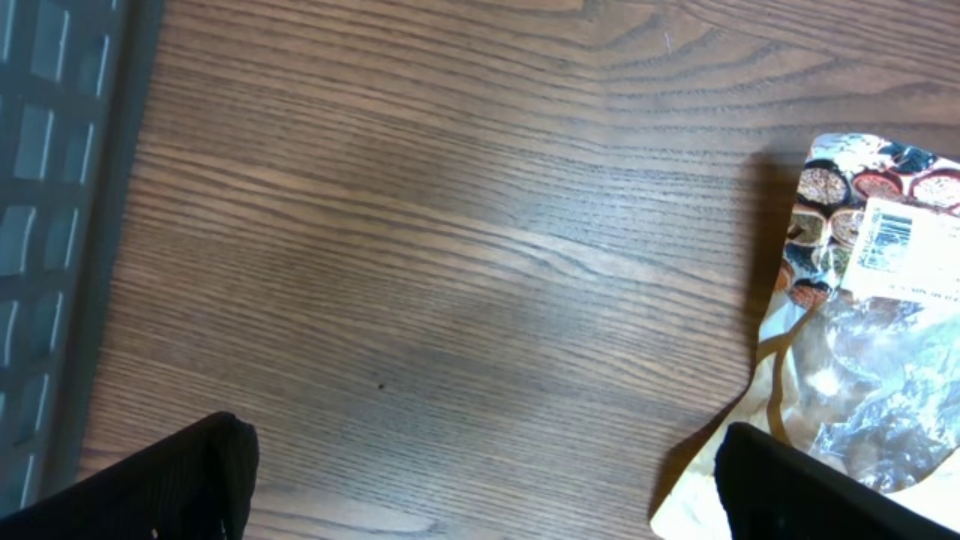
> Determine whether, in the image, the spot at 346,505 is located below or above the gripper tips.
below
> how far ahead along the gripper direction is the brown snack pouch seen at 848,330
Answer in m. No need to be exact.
around 0.12 meters
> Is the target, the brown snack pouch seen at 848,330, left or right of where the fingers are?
right
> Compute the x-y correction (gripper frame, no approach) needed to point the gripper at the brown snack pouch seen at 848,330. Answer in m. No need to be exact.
0.17 meters right, 0.05 meters down
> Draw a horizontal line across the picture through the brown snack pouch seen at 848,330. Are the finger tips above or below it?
below
